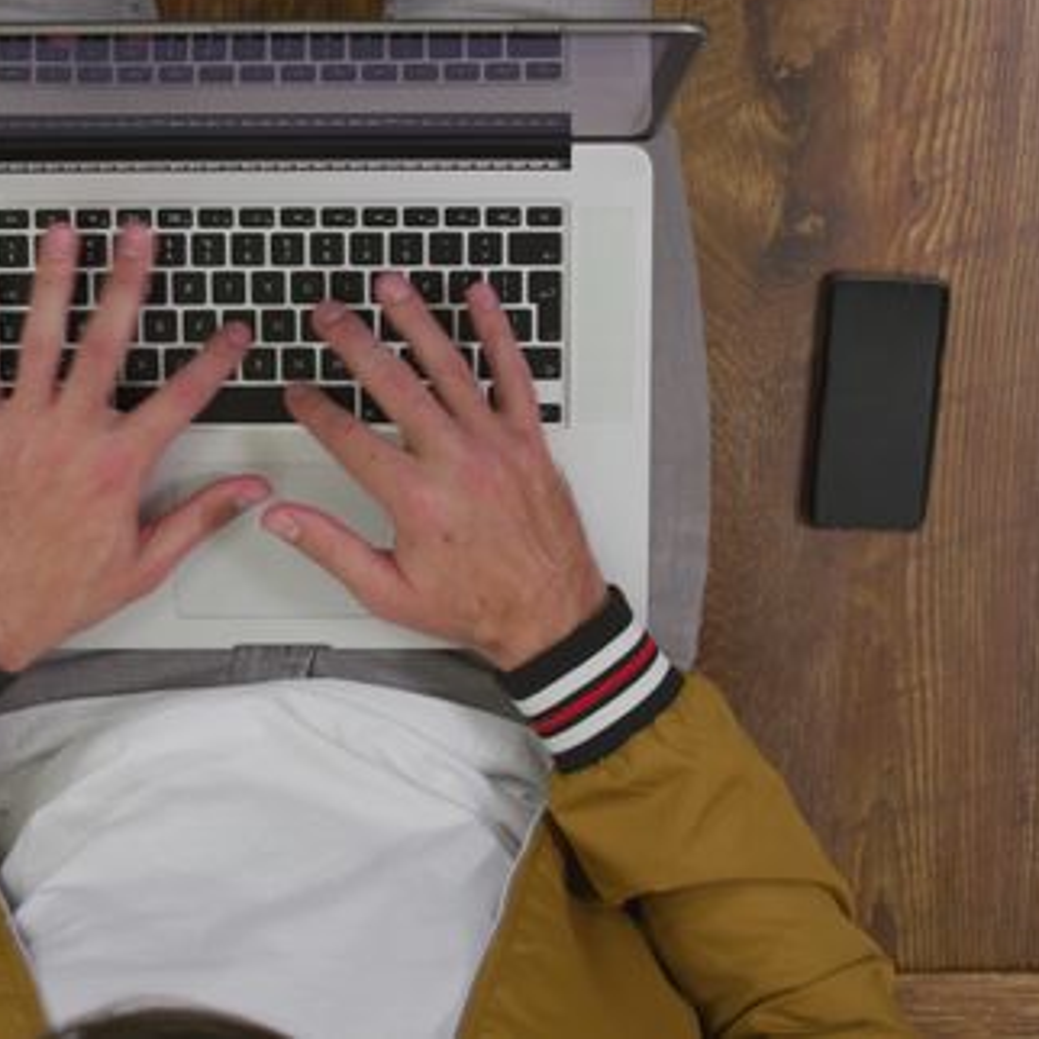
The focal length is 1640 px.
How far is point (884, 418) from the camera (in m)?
1.215
